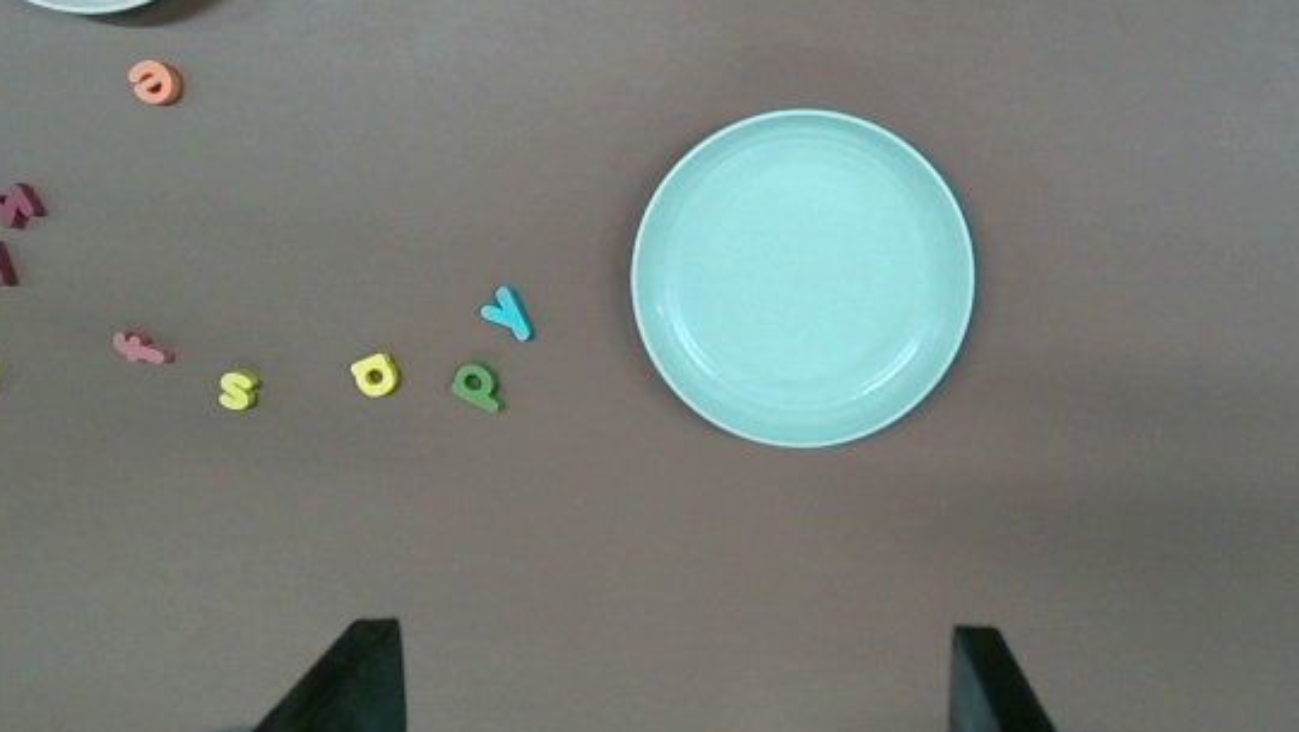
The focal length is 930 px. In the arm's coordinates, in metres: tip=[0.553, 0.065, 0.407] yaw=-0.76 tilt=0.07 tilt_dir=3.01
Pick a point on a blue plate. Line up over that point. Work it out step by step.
Blue plate: at (802, 278)
Where the gripper would land: (761, 299)
Gap right in the picture ~ 0.024 m
Gap up in the picture ~ 0.014 m
Picture right, in the arm's axes = (cos(yaw), sin(yaw)) = (cos(-0.76), sin(-0.76)) = (0.725, -0.689)
Picture up, in the arm's axes = (-sin(yaw), cos(yaw)) = (0.689, 0.725)
Move = gap right * picture right + gap up * picture up = 0.024 * (0.725, -0.689) + 0.014 * (0.689, 0.725) = (0.027, -0.006) m
New position = tip + move = (0.553, 0.065) + (0.027, -0.006) = (0.580, 0.059) m
Length of the move = sqrt(0.027**2 + (-0.006)**2) = 0.028 m
Lined up before the move (within 0.02 m)? 0.028 >= 0.02, so no
